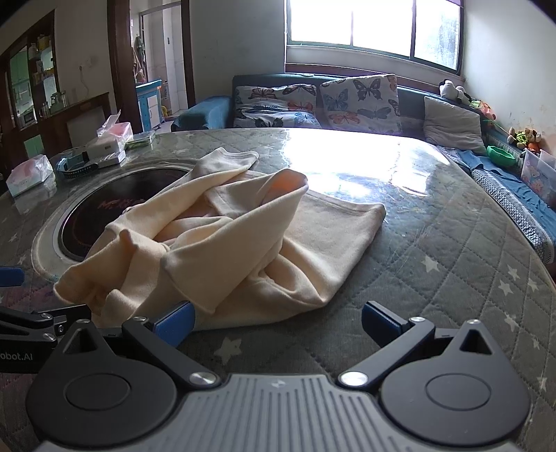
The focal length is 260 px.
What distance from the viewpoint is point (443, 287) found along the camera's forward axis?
0.206 m

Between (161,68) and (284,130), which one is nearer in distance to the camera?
(284,130)

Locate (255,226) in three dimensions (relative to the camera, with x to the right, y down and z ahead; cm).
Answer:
(-1.7, -1.1, 19.0)

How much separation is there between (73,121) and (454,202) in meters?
2.788

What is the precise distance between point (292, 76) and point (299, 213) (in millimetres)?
1872

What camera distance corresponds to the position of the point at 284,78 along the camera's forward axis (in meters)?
1.697

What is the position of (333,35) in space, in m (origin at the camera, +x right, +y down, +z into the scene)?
(0.576, -2.160, 2.027)

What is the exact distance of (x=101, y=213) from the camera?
1.023ft

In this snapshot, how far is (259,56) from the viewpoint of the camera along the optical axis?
1681mm

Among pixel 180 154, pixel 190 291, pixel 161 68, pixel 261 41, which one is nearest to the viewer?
pixel 190 291

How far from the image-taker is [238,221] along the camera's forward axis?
17.9 cm

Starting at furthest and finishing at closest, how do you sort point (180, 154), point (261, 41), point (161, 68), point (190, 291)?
point (161, 68) > point (261, 41) > point (180, 154) > point (190, 291)

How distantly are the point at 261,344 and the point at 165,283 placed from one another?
3.06 inches

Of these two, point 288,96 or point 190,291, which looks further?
point 288,96

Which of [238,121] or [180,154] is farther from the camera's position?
[238,121]

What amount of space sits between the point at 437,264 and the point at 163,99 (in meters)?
4.321

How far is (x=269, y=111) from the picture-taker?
1.626 meters

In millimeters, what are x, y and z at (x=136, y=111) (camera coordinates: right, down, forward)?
(-1451, -1326, 2101)

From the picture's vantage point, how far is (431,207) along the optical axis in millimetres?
312

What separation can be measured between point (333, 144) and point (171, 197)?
35.8 cm

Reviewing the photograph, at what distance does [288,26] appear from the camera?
6.566 feet

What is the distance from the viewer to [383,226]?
0.276m

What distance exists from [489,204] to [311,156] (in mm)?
331
